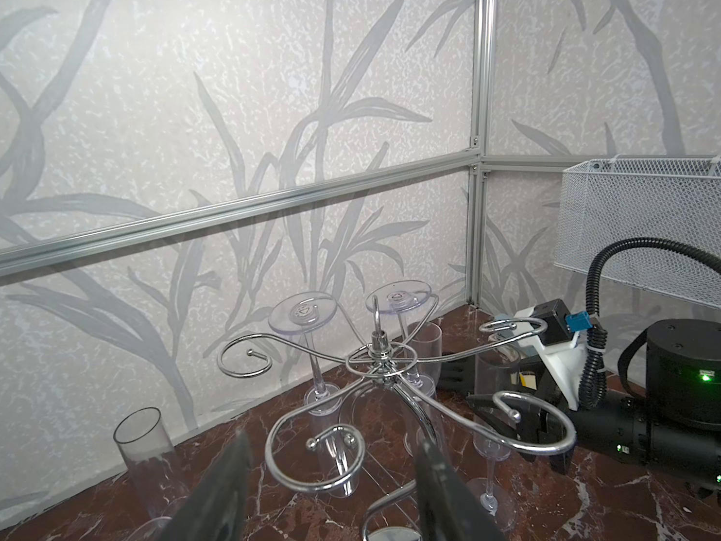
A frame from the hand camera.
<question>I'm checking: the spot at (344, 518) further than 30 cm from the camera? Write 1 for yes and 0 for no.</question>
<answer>1</answer>
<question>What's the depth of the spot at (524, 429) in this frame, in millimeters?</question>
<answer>344 mm</answer>
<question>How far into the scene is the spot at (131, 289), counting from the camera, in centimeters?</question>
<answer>52.8 cm</answer>
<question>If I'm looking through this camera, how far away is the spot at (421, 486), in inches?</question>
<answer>3.5 in</answer>
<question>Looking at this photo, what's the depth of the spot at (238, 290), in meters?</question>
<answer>0.637 m</answer>
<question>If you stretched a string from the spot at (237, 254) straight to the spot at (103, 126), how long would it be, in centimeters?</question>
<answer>27.8 cm</answer>
